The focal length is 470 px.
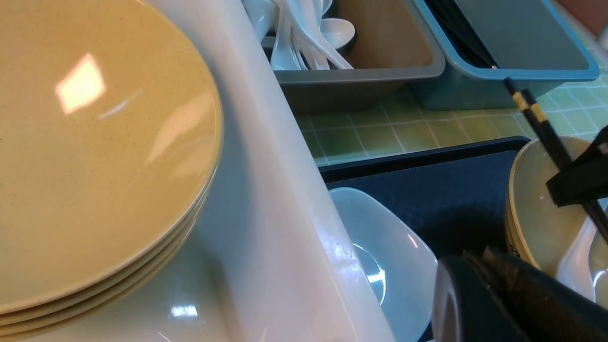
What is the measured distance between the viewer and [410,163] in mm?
479

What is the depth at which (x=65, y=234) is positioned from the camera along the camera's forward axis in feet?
0.836

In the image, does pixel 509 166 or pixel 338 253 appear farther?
pixel 509 166

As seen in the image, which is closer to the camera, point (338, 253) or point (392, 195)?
point (338, 253)

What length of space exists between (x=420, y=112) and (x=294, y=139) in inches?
12.67

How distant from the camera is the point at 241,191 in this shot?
28.7 centimetres

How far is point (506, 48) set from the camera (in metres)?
0.643

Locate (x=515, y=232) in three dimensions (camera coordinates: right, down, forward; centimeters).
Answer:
(16.7, 4.9, 37.0)

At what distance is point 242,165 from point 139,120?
74mm

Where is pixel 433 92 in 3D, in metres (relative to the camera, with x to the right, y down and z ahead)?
(0.143, -0.086, 0.518)

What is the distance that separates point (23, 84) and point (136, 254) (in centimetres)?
16.0

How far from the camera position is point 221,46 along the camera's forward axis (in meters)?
0.293

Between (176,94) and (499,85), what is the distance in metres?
0.370

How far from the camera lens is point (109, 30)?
0.308 meters

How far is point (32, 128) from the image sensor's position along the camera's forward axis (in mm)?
291

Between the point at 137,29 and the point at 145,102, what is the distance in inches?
1.98

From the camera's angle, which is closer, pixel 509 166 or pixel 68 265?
pixel 68 265

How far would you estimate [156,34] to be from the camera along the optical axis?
1.003ft

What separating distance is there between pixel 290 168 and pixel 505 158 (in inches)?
14.67

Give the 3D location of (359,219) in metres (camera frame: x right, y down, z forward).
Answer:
(0.047, 0.042, 0.399)

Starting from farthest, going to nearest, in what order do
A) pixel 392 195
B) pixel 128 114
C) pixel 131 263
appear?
pixel 392 195 → pixel 128 114 → pixel 131 263

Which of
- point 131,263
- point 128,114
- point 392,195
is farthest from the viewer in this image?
point 392,195

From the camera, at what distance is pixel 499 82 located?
48.1 centimetres
